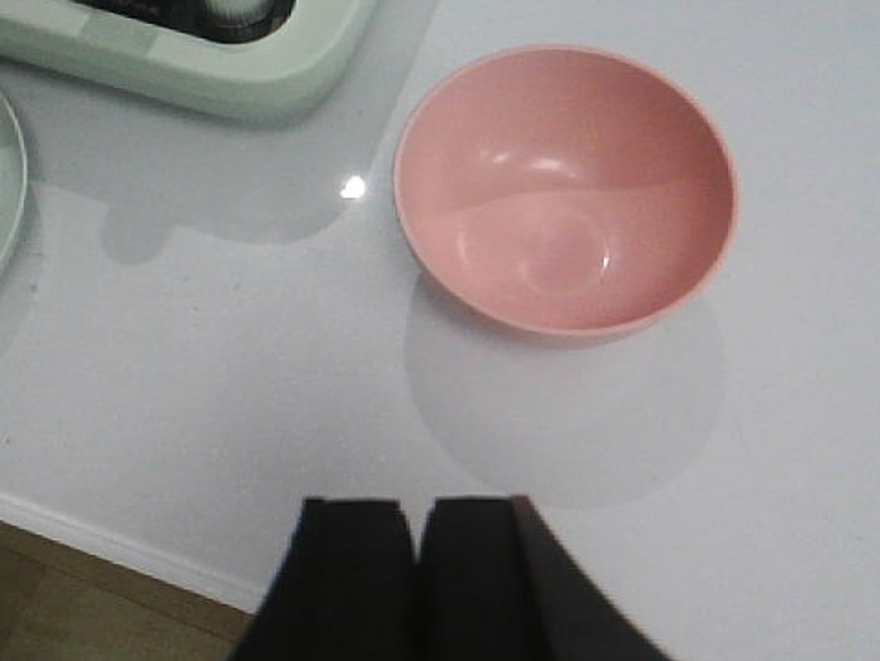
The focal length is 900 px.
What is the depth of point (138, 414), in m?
0.372
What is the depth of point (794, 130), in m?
0.436
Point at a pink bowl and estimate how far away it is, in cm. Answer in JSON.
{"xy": [566, 184], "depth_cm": 40.2}
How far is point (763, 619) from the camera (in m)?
0.342
